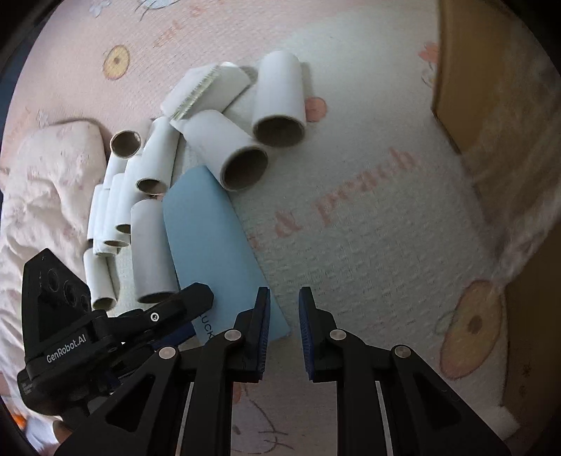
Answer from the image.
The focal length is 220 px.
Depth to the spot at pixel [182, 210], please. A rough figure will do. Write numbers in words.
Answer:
seventeen centimetres
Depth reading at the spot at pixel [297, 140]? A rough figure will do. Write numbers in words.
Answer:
eighteen centimetres
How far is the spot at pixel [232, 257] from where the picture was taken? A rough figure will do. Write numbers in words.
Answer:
fifteen centimetres
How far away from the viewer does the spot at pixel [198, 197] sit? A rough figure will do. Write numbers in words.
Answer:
seventeen centimetres
